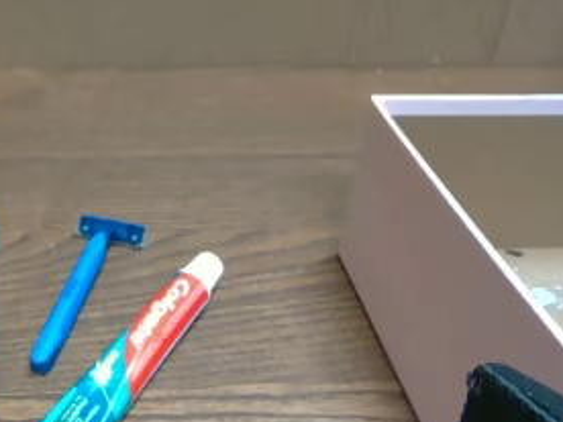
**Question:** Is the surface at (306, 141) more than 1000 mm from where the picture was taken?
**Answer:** no

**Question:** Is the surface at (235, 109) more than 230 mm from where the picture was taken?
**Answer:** yes

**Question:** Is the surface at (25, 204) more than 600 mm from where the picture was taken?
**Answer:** no

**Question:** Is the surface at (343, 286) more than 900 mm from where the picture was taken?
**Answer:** no

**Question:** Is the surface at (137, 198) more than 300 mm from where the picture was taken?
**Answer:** yes

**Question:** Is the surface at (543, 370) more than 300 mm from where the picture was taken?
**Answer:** no

